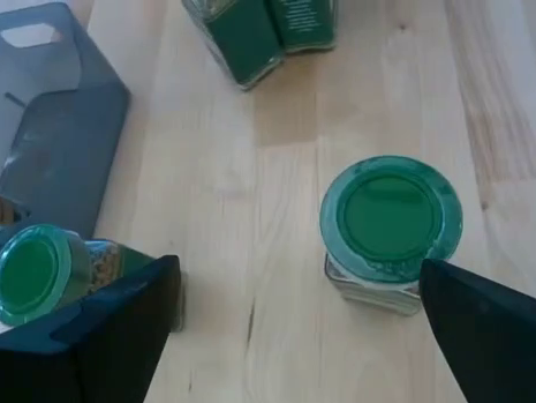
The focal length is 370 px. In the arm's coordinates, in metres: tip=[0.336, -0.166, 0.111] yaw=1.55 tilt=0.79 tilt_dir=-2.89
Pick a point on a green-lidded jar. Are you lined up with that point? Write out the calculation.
Green-lidded jar: at (390, 209)
Where the gripper would land if lowered vertically: (329, 321)
Offset right in the picture ≈ 0.032 m
Offset up in the picture ≈ 0.023 m
Picture right, in the arm's axes = (cos(yaw), sin(yaw)) = (cos(1.55), sin(1.55)) = (0.021, 1.000)
Picture up, in the arm's axes = (-sin(yaw), cos(yaw)) = (-1.000, 0.021)
Move = offset right × picture right + offset up × picture up = 0.032 × (0.021, 1.000) + 0.023 × (-1.000, 0.021) = (-0.022, 0.032) m
New position = tip + move = (0.336, -0.166) + (-0.022, 0.032) = (0.314, -0.134) m
Distance to move = √((-0.022)² + 0.032²) = 0.039 m
Lined up (within 0.02 m)? 0.039 ≥ 0.02, so no
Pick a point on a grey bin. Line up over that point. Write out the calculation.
Grey bin: at (12, 120)
Where the gripper would land if lowered vertically: (329, 321)
Offset right in the picture ≈ -0.281 m
Offset up in the picture ≈ 0.190 m
Picture right, in the arm's axes = (cos(yaw), sin(yaw)) = (cos(1.55), sin(1.55)) = (0.021, 1.000)
Picture up, in the arm's axes = (-sin(yaw), cos(yaw)) = (-1.000, 0.021)
Move = offset right × picture right + offset up × picture up = -0.281 × (0.021, 1.000) + 0.190 × (-1.000, 0.021) = (-0.196, -0.277) m
New position = tip + move = (0.336, -0.166) + (-0.196, -0.277) = (0.140, -0.443) m
Distance to move = √((-0.196)² + (-0.277)²) = 0.339 m
Lined up before the move (within 0.02 m)? 0.339 ≥ 0.02, so no
